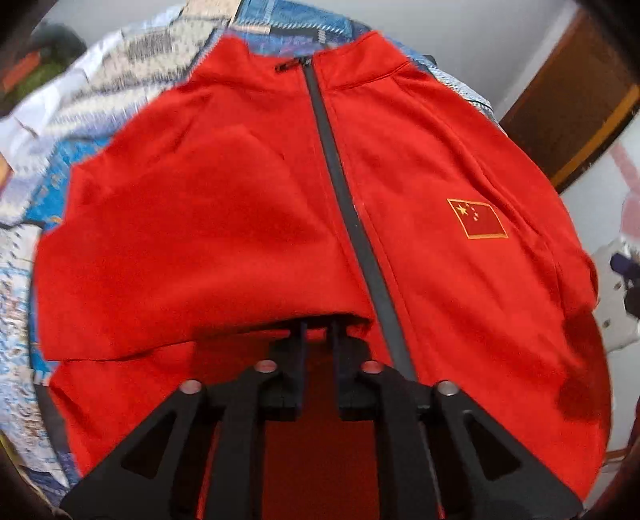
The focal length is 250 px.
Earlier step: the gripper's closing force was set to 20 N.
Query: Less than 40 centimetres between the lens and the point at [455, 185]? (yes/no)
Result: Yes.
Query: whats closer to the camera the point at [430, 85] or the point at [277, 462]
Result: point at [277, 462]
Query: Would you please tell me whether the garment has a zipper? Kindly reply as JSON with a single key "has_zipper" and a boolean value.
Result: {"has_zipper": true}
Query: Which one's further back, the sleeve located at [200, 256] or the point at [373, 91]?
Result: point at [373, 91]
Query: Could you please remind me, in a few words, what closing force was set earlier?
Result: 20 N
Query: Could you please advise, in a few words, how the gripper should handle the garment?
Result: Pinch the fabric gently, avoiding the zipper.
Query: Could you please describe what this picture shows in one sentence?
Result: A black two-jawed gripper is positioned over a red zip-up jacket with a small flag emblem, lying on a blue and white patterned cloth.
